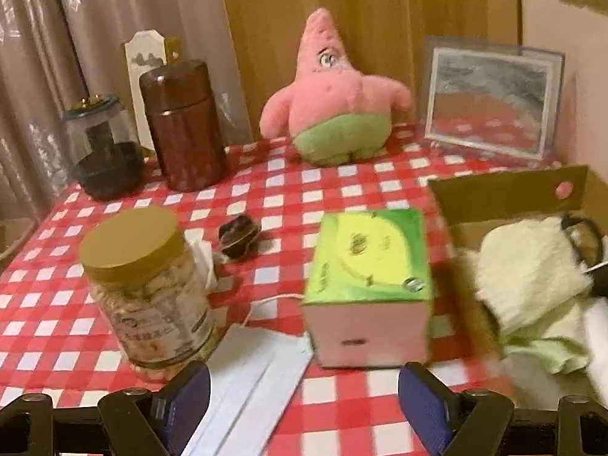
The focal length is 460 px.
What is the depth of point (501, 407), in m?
0.093
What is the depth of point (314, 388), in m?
0.380
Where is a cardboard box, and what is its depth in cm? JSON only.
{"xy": [368, 297], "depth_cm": 33.7}
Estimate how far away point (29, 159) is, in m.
1.798
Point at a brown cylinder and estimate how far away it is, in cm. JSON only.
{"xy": [181, 109], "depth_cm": 64.8}
